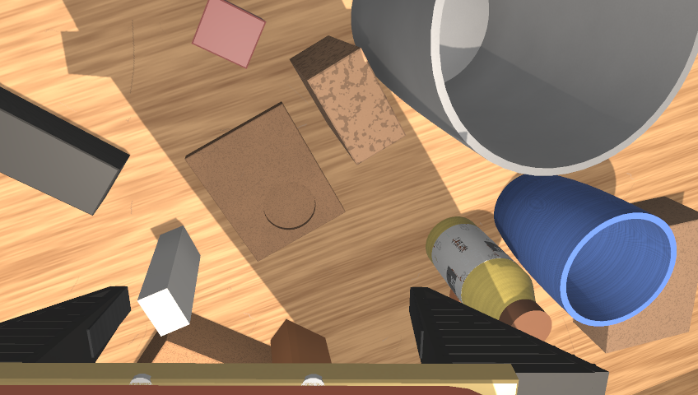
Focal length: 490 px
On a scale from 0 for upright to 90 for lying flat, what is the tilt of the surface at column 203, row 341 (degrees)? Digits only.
0

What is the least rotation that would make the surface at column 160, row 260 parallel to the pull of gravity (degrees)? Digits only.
0

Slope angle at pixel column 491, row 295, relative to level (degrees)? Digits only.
65

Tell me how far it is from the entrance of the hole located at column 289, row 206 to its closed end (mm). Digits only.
3

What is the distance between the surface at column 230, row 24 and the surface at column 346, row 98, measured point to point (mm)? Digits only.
75

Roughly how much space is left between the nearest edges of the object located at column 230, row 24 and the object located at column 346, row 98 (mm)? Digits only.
27

